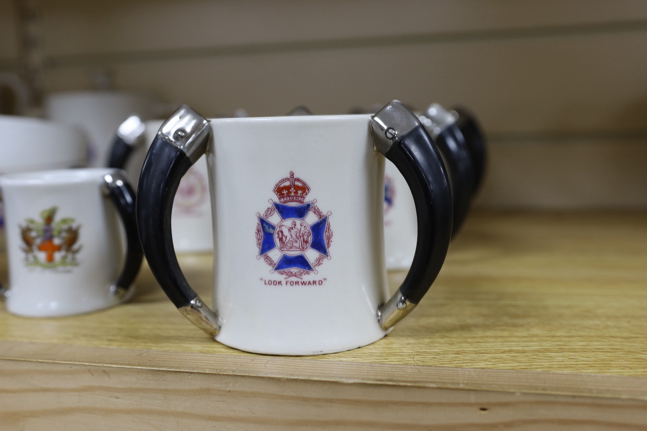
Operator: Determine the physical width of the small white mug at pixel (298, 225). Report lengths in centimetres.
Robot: 15.6cm
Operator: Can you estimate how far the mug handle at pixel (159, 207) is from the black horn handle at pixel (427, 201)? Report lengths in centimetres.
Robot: 13.2cm
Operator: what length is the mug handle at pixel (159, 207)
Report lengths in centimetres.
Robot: 10.4cm
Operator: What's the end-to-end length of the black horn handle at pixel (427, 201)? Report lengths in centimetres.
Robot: 10.0cm
